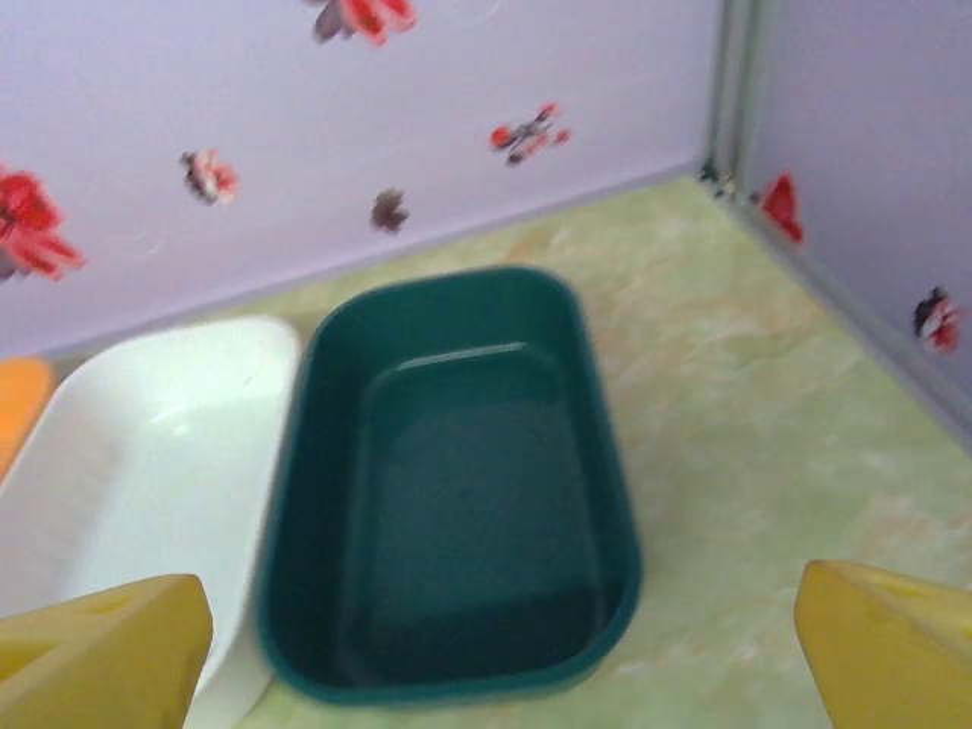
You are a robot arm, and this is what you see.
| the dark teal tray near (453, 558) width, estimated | 16 centimeters |
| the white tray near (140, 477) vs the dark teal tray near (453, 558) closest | the dark teal tray |
